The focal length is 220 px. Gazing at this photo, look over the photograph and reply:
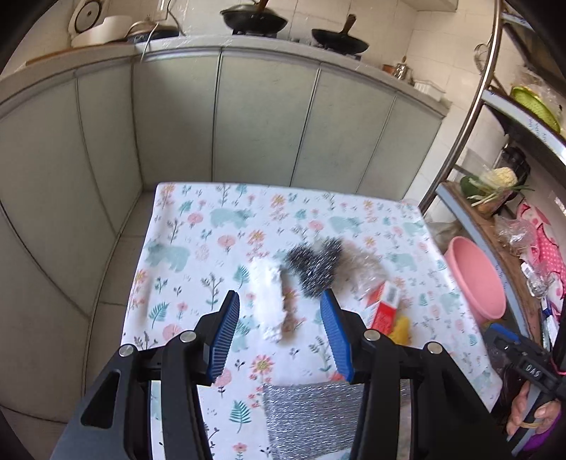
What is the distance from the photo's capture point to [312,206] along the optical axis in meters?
0.361

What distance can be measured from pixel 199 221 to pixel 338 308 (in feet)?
0.819

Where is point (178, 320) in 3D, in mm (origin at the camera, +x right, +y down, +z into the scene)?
(-107, 82, 197)

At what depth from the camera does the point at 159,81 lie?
1.967 ft

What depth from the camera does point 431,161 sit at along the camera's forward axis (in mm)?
991

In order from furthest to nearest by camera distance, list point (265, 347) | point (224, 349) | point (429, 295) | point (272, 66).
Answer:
point (272, 66), point (429, 295), point (265, 347), point (224, 349)

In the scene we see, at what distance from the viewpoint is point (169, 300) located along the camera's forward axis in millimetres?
208

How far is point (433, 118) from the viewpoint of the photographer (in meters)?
0.835

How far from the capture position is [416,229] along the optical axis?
1.272 feet

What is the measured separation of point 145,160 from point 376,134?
1143 millimetres

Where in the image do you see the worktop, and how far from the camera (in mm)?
(198, 248), 264 mm

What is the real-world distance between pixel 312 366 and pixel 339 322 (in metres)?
0.139

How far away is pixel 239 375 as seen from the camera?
6.84 inches

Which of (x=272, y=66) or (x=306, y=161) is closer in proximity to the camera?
(x=272, y=66)

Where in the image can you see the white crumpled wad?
(267,297)

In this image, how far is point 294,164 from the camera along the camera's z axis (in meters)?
1.022

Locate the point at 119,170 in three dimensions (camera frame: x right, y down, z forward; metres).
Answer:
(-0.664, -0.290, 0.677)

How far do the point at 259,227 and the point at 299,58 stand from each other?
30.62 inches
